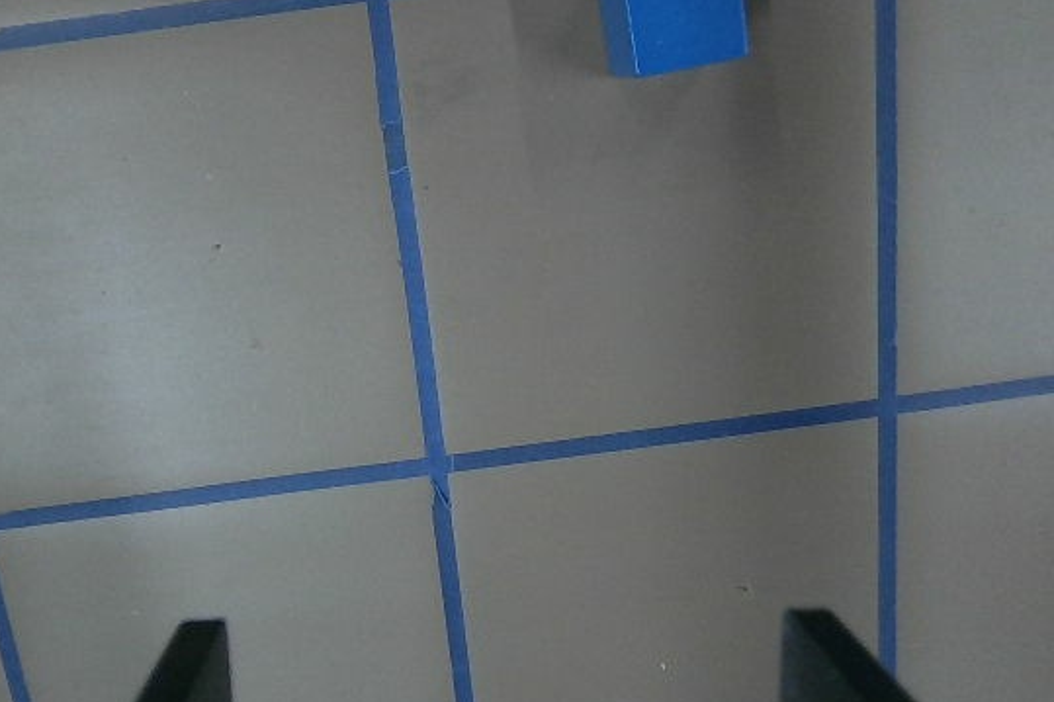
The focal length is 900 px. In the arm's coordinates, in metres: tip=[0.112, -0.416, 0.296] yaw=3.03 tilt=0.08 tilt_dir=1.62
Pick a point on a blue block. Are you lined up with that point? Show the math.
Blue block: pixel (673, 2)
Going straight down, the gripper lands at: (450, 317)
Gap right in the image ≈ 0.094 m
Gap up in the image ≈ 0.143 m
Image right, in the arm's axes = (cos(yaw), sin(yaw)) = (cos(3.03), sin(3.03)) = (-0.994, 0.111)
Image up, in the arm's axes = (-sin(yaw), cos(yaw)) = (-0.111, -0.994)
Move = gap right × image right + gap up × image up = 0.094 × (-0.994, 0.111) + 0.143 × (-0.111, -0.994) = (-0.109, -0.132) m
New position = tip + move = (0.112, -0.416) + (-0.109, -0.132) = (0.003, -0.548) m
Length of the move = √((-0.109)² + (-0.132)²) = 0.171 m
Lined up (within 0.02 m)? 0.171 ≥ 0.02, so no
